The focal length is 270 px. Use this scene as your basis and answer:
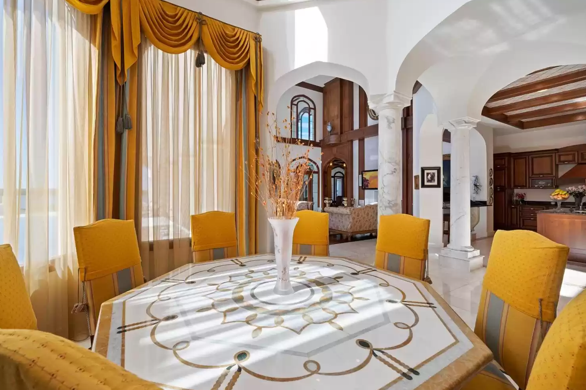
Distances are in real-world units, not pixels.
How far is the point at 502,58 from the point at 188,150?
403 centimetres

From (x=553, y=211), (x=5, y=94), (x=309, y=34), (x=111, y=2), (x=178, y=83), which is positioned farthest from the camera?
(x=553, y=211)

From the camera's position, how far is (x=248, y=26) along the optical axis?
3288 millimetres

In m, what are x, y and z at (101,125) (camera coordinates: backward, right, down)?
(-2.29, -1.65, -0.60)

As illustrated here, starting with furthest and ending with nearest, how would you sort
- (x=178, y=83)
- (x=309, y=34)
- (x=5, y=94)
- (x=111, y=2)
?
(x=309, y=34) → (x=178, y=83) → (x=111, y=2) → (x=5, y=94)

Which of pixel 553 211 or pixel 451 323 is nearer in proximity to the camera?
pixel 451 323

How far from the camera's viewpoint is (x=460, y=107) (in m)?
4.37

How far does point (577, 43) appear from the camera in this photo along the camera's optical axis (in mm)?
3011

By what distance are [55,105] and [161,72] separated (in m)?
0.97

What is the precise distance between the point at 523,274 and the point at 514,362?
13.7 inches

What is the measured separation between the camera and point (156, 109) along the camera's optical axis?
265 centimetres

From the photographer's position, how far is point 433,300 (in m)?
1.25

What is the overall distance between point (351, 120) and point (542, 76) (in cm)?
582

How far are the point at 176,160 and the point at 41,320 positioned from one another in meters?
1.67

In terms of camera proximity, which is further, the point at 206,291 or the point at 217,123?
the point at 217,123

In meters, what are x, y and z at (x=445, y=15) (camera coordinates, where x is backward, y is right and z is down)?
(-2.54, 1.41, -1.67)

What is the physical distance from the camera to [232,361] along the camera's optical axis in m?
0.80

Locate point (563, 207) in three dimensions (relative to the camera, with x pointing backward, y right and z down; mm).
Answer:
(-7244, 6969, 312)

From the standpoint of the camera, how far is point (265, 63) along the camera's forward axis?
3438 mm

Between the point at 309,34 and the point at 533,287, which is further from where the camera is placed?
the point at 309,34

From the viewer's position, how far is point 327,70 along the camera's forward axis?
138 inches

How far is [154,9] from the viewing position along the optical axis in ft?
8.24

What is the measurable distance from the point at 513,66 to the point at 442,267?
294 cm
